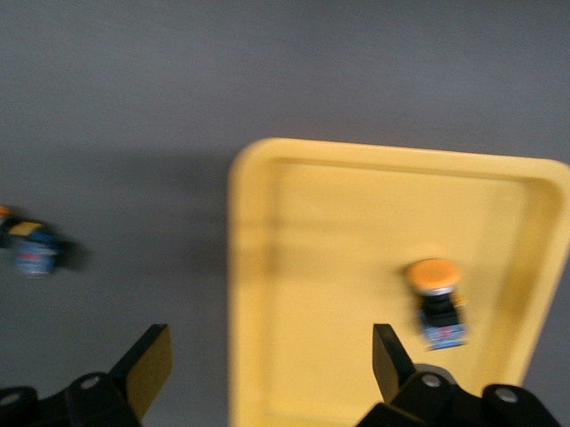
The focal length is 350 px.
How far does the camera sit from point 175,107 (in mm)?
288

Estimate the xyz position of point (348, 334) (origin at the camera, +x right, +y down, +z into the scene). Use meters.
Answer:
(0.061, 0.119, 0.342)

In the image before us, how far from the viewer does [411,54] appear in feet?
0.85

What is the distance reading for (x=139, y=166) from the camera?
1.011 ft

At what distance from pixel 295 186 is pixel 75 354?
0.32 metres

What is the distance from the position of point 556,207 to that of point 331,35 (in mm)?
216

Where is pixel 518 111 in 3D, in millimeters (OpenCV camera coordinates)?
(179, -80, 264)

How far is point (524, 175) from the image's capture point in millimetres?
255

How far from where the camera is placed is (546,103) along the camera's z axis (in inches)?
10.26

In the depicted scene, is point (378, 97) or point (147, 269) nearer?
point (378, 97)

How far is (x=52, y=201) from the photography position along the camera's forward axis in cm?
32.8

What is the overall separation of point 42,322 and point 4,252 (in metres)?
0.09

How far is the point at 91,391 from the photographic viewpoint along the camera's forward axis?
0.328ft

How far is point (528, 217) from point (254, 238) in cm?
23.0

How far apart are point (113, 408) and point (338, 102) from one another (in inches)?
9.78

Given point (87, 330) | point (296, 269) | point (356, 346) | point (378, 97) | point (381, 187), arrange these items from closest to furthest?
point (378, 97) < point (381, 187) < point (296, 269) < point (356, 346) < point (87, 330)

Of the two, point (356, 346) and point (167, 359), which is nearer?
point (167, 359)

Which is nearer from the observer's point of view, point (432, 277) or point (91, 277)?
point (432, 277)

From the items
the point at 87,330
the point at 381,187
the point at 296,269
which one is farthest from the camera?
the point at 87,330

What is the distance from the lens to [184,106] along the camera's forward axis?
0.29 metres

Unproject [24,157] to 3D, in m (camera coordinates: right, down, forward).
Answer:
(-0.244, -0.053, 0.316)

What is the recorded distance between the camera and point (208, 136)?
0.962 ft

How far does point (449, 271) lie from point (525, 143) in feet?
0.39
